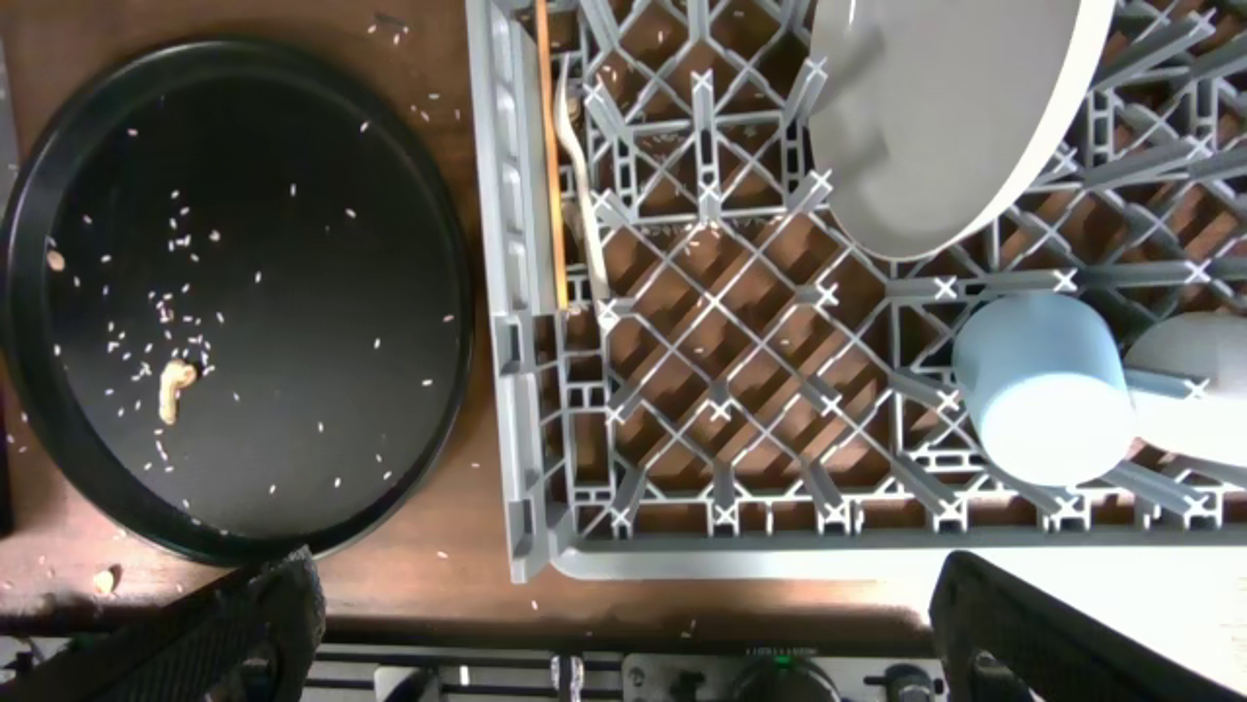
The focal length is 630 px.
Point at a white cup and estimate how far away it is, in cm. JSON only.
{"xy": [1037, 361], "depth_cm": 28.5}
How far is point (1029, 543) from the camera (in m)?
0.37
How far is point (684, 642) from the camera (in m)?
0.42
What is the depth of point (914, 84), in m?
0.30
